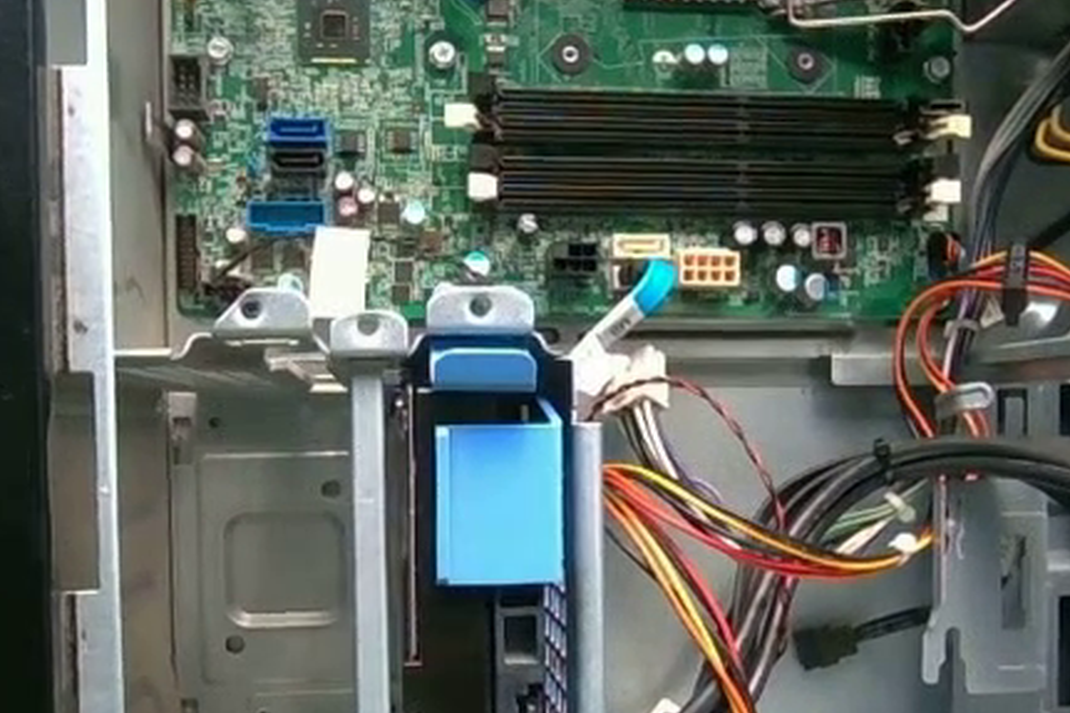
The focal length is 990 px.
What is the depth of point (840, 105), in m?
0.301
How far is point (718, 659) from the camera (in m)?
0.252
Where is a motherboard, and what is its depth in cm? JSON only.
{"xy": [515, 65], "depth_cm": 29.6}
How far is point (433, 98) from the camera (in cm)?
29.4
